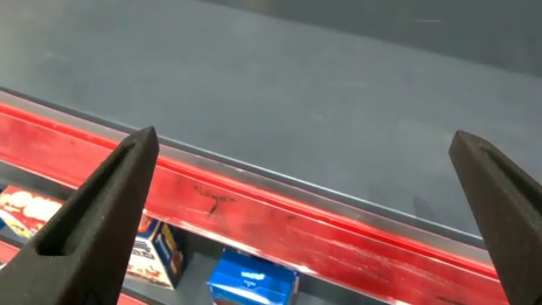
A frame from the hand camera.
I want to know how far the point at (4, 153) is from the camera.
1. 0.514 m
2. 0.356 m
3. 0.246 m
3. 0.246 m
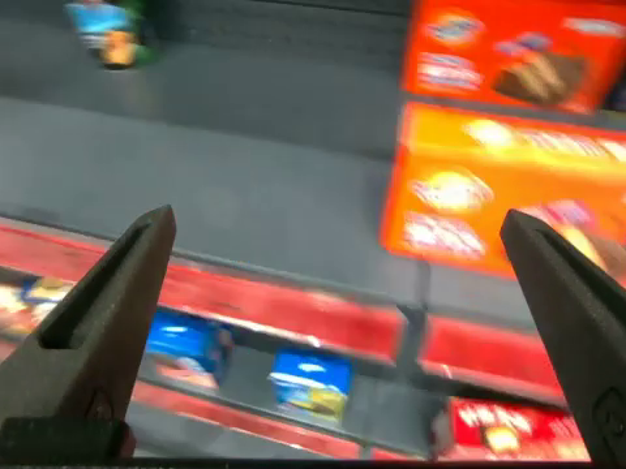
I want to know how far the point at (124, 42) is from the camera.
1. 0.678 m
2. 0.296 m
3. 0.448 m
3. 0.448 m
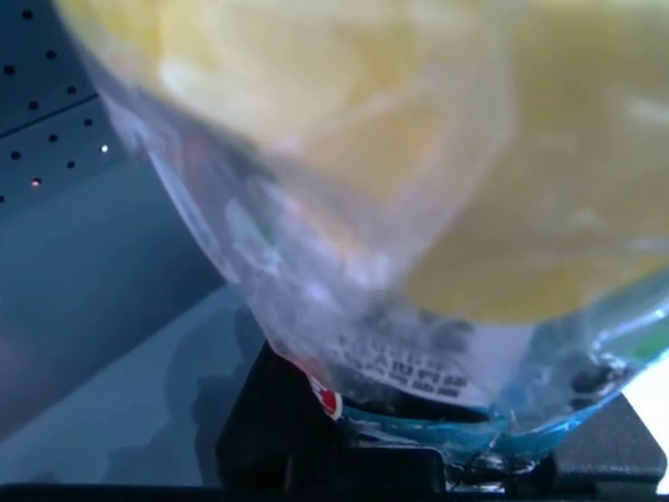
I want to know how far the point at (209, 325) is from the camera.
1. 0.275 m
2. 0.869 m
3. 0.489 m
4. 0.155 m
1. 0.275 m
